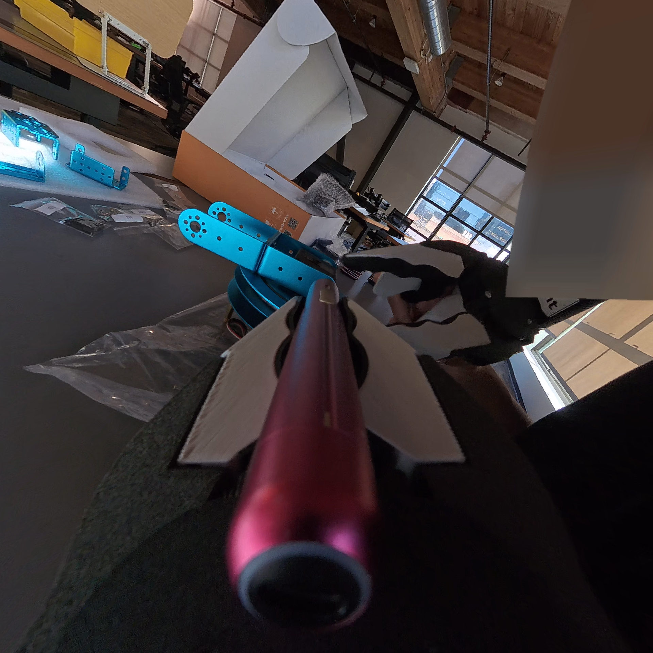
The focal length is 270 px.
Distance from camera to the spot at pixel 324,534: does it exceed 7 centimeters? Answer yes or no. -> No.
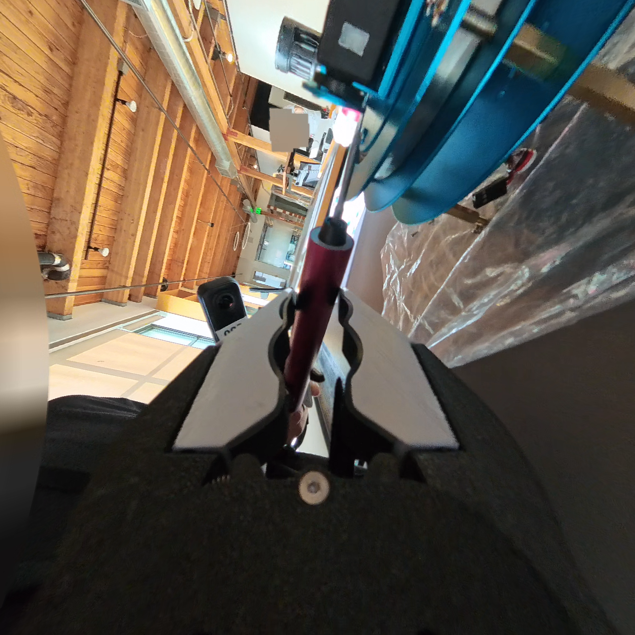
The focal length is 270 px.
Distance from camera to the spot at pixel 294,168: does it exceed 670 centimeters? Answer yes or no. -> No.
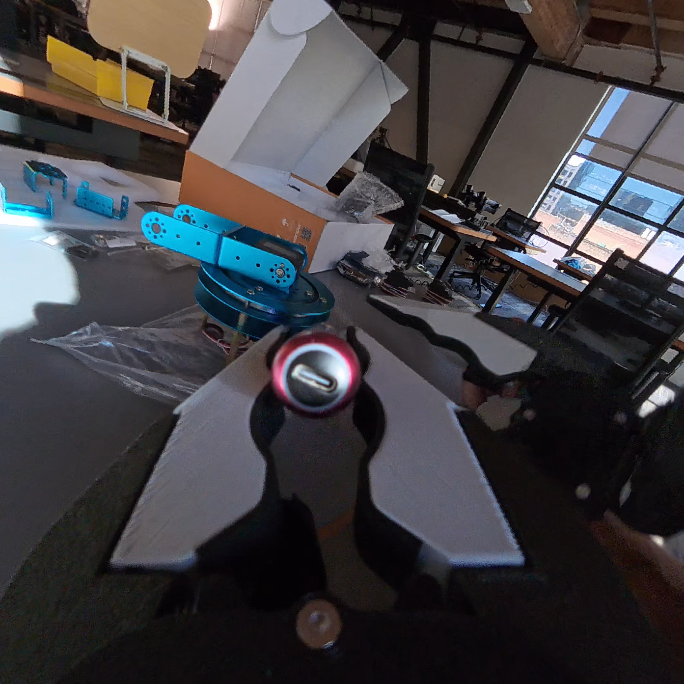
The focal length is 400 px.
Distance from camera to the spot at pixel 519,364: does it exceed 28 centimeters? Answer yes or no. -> No.
